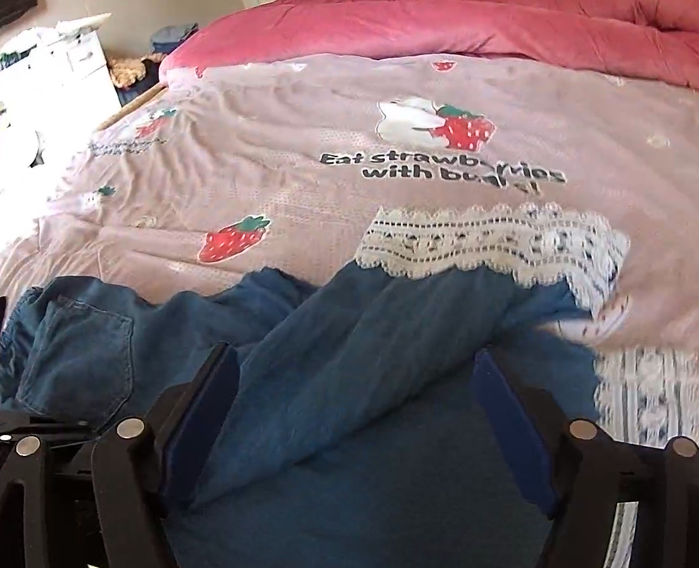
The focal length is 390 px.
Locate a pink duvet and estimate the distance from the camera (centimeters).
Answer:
[487, 18], 56.3 centimeters

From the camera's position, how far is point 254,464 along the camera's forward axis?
0.184 metres

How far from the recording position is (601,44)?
50.5 centimetres

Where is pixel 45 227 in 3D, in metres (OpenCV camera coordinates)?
(-0.463, -0.074, 0.453)

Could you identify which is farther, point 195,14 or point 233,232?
point 195,14

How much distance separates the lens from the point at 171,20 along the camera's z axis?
2116mm

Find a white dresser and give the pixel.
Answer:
(12,100)

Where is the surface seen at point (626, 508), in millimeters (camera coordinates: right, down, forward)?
(133, 115, 130)

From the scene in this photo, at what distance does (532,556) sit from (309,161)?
16.43 inches

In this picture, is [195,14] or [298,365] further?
[195,14]

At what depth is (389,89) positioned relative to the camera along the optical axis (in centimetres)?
52.8

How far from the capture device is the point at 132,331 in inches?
10.02

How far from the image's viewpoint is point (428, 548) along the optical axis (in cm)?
14.5

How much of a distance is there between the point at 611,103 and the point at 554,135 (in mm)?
152

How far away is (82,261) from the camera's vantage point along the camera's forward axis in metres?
0.376

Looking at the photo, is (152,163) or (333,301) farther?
(152,163)

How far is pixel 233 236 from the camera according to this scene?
35.6 cm

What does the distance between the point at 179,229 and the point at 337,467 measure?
31.0cm

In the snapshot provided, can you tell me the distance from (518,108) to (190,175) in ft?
1.435
